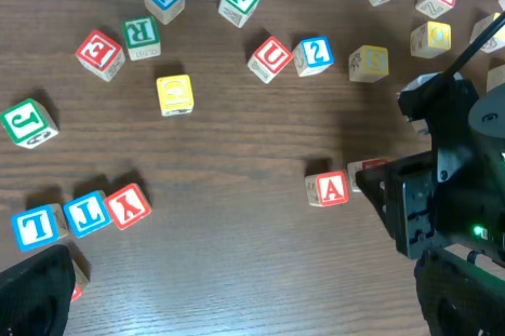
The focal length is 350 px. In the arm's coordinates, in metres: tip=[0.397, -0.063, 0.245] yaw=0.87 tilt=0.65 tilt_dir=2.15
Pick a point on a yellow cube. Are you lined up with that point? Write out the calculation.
Yellow cube: pixel (175, 92)
Going straight down, the gripper lands at: (184, 218)
Offset right in the picture: about -0.014 m
Offset up in the picture: about 0.114 m
Picture right, in the arm's axes = (cos(yaw), sin(yaw)) = (cos(0.87), sin(0.87)) = (0.645, 0.764)
Picture up, in the arm's axes = (-sin(yaw), cos(yaw)) = (-0.764, 0.645)
Move = offset right * picture right + offset up * picture up = -0.014 * (0.645, 0.764) + 0.114 * (-0.764, 0.645) = (-0.096, 0.063) m
New position = tip + move = (0.397, -0.063) + (-0.096, 0.063) = (0.301, 0.000) m
Length of the move = sqrt((-0.096)^2 + 0.063^2) = 0.115 m
Lined up (within 0.02 m)? 0.115 >= 0.02, so no
